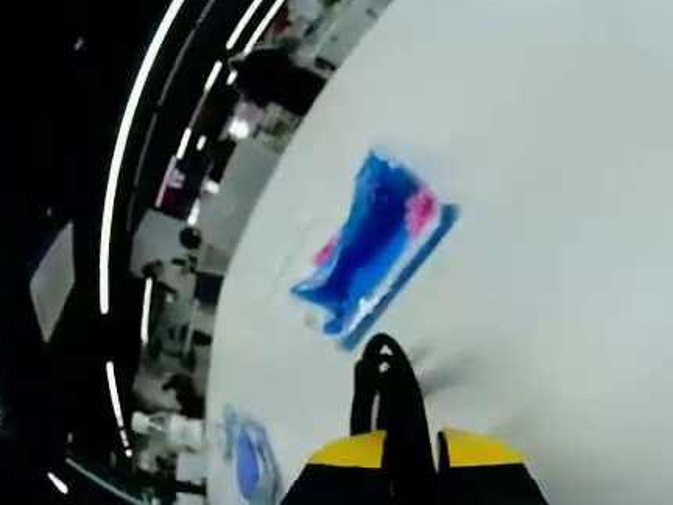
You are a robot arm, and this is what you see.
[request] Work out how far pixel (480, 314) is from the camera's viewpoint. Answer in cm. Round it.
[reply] 14
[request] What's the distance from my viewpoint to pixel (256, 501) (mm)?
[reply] 257
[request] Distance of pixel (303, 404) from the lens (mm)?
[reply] 272
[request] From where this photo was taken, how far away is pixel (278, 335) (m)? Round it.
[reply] 0.39
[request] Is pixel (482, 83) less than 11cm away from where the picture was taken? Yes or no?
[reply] no
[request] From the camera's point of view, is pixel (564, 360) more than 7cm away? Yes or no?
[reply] yes
